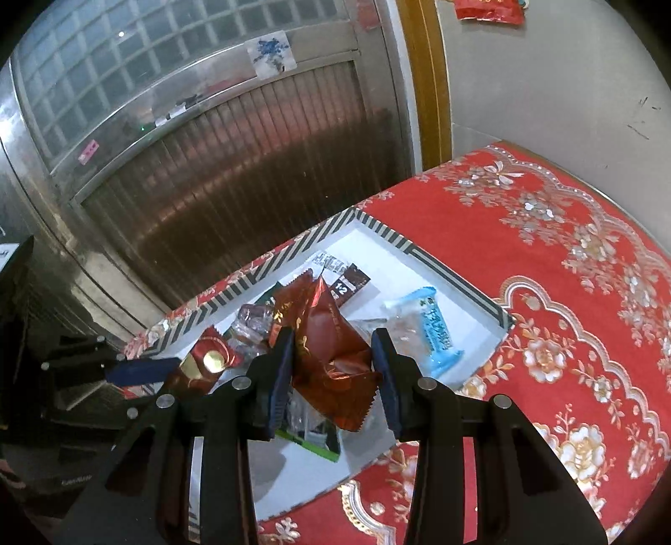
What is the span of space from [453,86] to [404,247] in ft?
1.725

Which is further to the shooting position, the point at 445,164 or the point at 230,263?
the point at 230,263

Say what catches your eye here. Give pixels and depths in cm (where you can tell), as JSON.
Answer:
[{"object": "tray", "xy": [457, 281], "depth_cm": 21.3}, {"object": "metal shutter", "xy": [234, 159], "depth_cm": 43.2}, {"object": "blue-ended packet", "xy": [432, 331], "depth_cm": 19.7}, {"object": "crinkled red foil snack packet", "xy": [331, 356], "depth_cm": 10.7}, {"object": "red flowered cloth", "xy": [565, 294]}]

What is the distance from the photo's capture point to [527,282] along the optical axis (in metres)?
0.222

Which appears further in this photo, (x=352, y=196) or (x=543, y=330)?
(x=352, y=196)

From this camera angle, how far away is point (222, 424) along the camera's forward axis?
5.8 cm

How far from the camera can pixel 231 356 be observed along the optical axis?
150 millimetres

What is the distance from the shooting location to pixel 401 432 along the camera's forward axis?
0.065 m

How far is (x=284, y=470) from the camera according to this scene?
16.8 centimetres

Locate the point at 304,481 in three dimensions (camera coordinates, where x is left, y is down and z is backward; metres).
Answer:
(0.023, 0.170, -0.159)

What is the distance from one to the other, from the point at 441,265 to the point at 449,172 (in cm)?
24.7

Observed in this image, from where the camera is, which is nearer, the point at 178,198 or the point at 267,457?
the point at 267,457

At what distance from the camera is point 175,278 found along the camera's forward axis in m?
0.507

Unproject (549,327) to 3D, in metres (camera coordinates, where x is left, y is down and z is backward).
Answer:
(-0.214, 0.053, -0.184)

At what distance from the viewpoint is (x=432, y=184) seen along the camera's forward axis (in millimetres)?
365

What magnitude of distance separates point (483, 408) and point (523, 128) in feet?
1.928

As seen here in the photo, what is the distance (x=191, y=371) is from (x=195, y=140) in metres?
0.408

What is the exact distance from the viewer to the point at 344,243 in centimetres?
32.0
